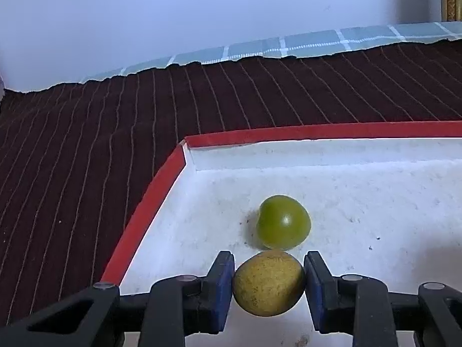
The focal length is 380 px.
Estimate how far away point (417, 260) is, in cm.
21.3
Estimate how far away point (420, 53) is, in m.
0.452
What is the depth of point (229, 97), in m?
0.423
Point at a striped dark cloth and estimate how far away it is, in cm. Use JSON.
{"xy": [31, 220], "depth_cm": 30.2}
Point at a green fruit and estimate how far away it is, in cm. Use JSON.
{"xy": [284, 222], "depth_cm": 22.6}
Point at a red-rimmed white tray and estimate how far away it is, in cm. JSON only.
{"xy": [407, 204], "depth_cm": 25.0}
